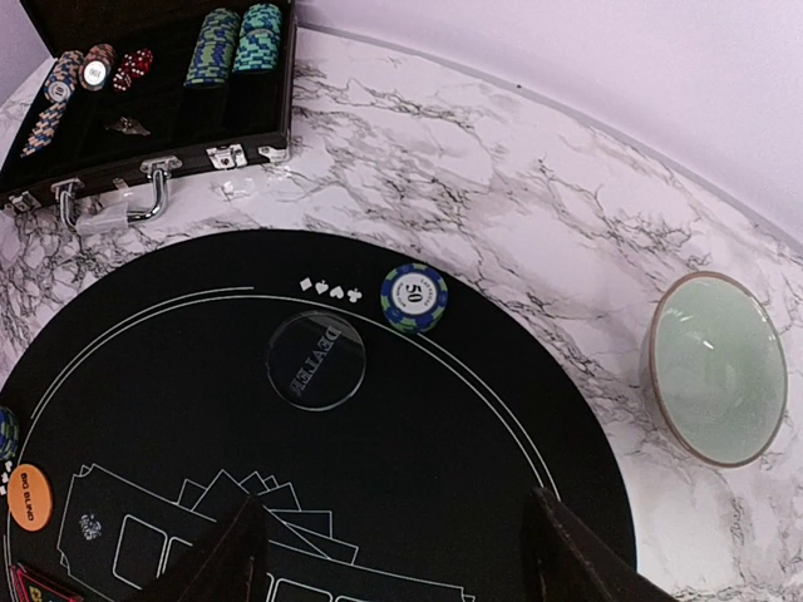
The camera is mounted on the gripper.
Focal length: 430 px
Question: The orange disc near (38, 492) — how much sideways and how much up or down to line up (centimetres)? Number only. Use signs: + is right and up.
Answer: [-24.9, -12.8]

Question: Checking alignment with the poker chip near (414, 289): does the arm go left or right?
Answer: right

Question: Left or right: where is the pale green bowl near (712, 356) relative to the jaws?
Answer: right

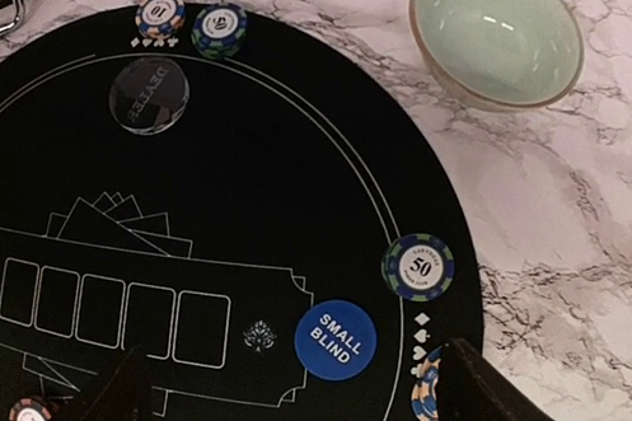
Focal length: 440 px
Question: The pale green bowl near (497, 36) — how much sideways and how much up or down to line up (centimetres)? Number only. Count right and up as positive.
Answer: [14.7, 3.6]

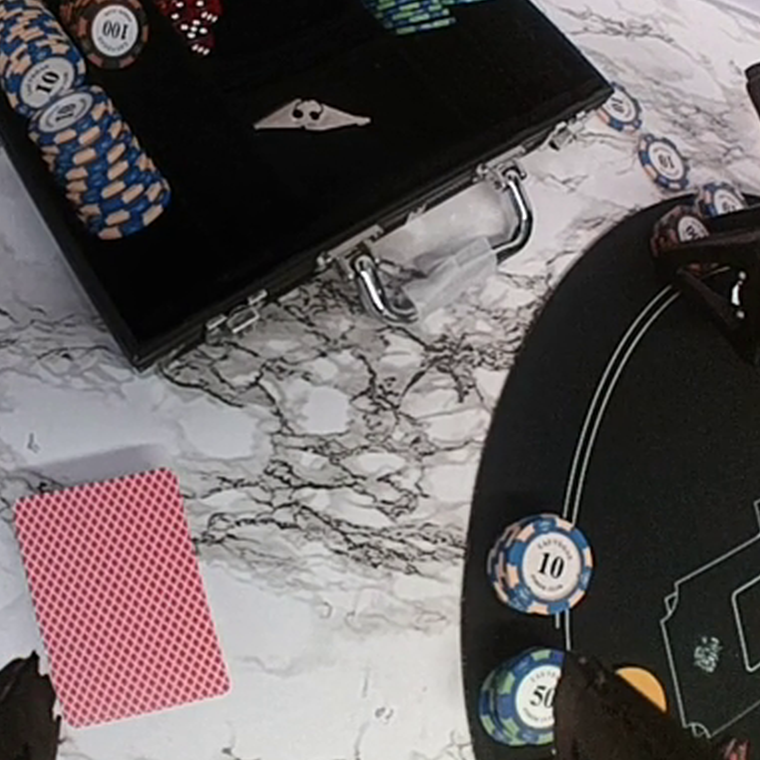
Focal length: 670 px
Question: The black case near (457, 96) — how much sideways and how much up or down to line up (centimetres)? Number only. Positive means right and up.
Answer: [8.1, 7.0]

